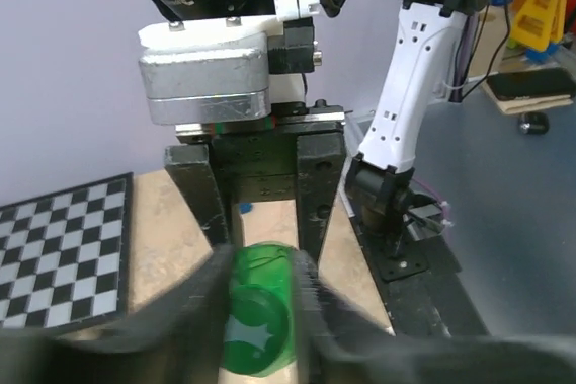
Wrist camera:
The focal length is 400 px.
Operator: Compute the distance between the fingertips and the green bottle near 258,342.
A: 6cm
B: 1cm
C: 3cm
Robot: C
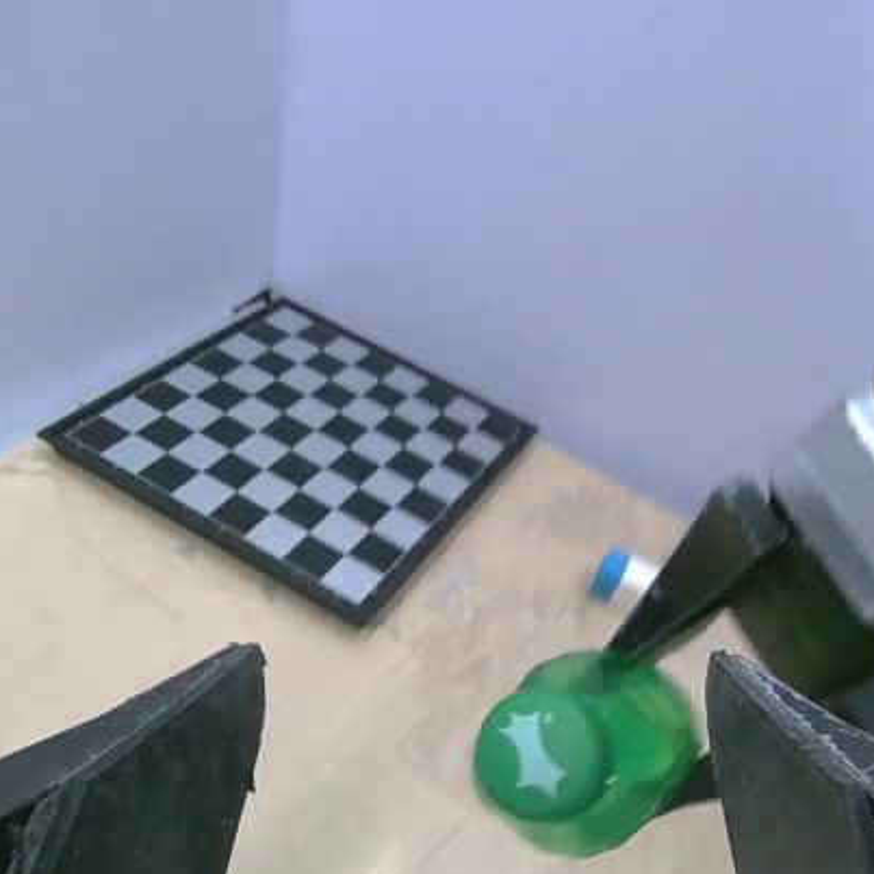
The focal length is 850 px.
Operator: Compute the distance between the fingertips and the green bottle near 582,753.
A: 3cm
B: 5cm
Robot: B
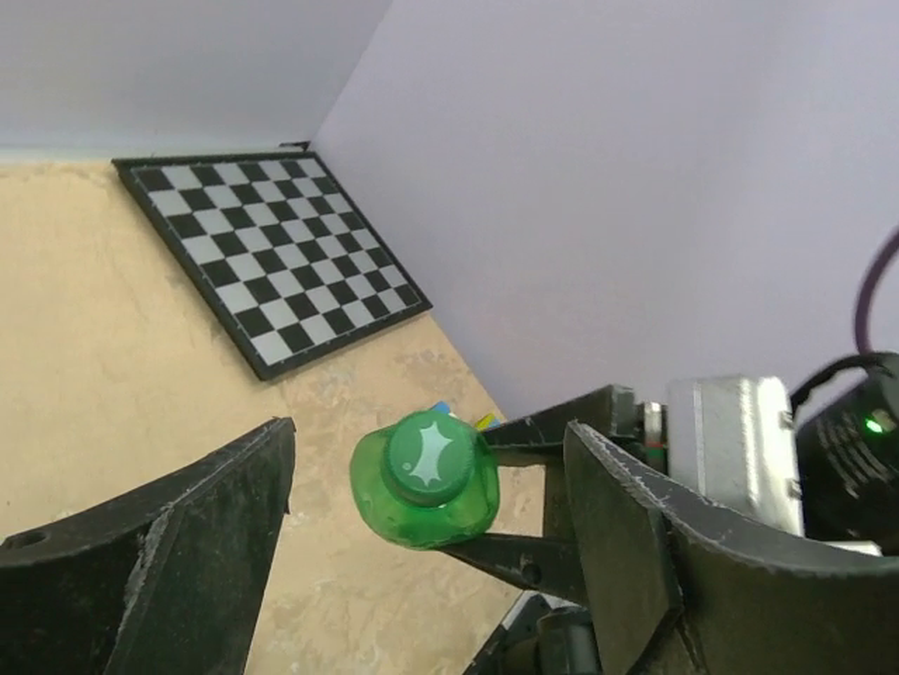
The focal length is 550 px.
Operator: Compute the distance between the fingertips and the green bottle near 423,471. [cm] Roughly is fine.
Robot: 3cm.
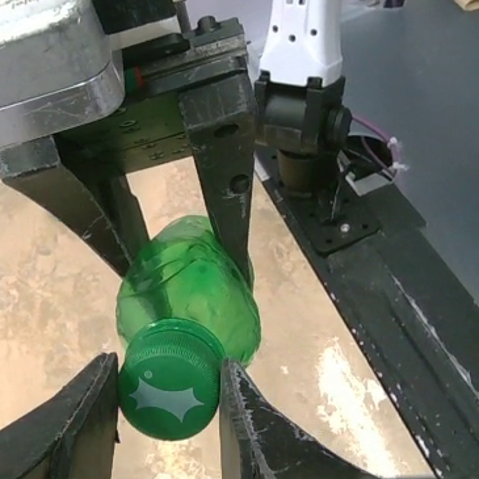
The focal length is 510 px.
Operator: Compute the distance between the fingertips and the green cap near 169,377. [cm] Roughly is fine.
Robot: 1cm.
